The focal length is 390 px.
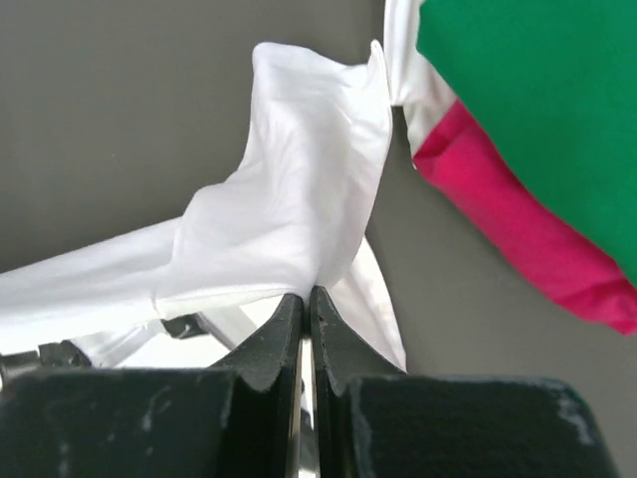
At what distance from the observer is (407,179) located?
25.7 cm

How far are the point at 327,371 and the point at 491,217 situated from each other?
15.2cm

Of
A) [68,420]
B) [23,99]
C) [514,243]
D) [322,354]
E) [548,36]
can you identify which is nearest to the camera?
[68,420]

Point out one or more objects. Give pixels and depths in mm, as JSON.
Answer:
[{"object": "green t-shirt", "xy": [537, 110], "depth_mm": 142}]

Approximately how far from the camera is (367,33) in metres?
0.258

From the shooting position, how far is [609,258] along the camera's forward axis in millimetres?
183

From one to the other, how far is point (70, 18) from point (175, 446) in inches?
14.98

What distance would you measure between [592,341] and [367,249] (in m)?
0.149

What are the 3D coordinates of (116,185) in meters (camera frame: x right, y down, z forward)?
(-0.156, -0.044, 0.300)

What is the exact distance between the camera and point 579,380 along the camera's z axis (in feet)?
0.787

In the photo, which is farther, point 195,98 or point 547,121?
point 195,98

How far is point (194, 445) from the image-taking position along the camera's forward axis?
0.098ft

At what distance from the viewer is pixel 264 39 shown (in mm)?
273

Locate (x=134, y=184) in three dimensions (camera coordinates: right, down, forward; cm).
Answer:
(-14.0, -4.4, 29.7)

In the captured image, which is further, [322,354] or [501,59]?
[501,59]

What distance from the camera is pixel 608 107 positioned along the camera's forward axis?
13.3 centimetres

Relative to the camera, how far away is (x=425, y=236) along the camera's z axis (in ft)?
0.839

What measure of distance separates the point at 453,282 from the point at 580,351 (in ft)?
0.285
